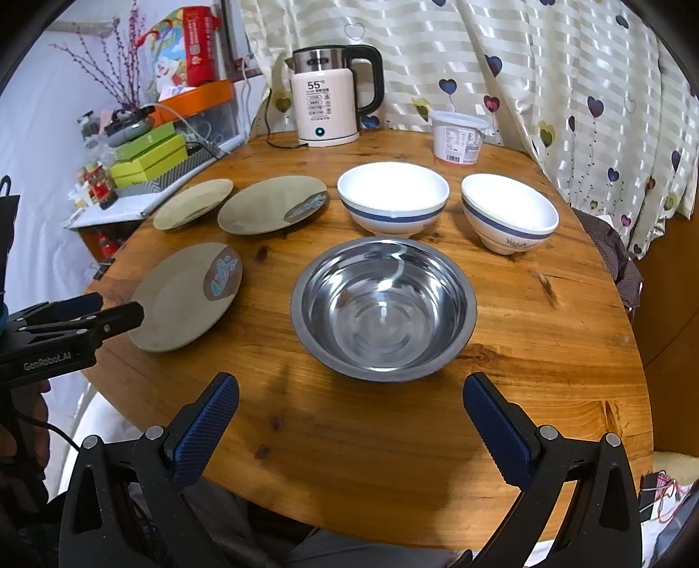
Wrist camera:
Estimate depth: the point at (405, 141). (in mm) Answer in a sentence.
In this image, the depth of the point at (405, 141) is roughly 524 millimeters.
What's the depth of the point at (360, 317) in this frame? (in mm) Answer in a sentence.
The depth of the point at (360, 317) is 217 millimeters.
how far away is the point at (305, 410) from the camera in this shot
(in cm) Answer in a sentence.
Looking through the camera, the point at (305, 410) is about 17.3 centimeters away.
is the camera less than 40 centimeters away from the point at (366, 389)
yes
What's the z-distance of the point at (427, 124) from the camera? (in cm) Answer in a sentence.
The distance between the lens and the point at (427, 124) is 58.5 centimeters.
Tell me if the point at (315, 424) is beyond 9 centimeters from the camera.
yes
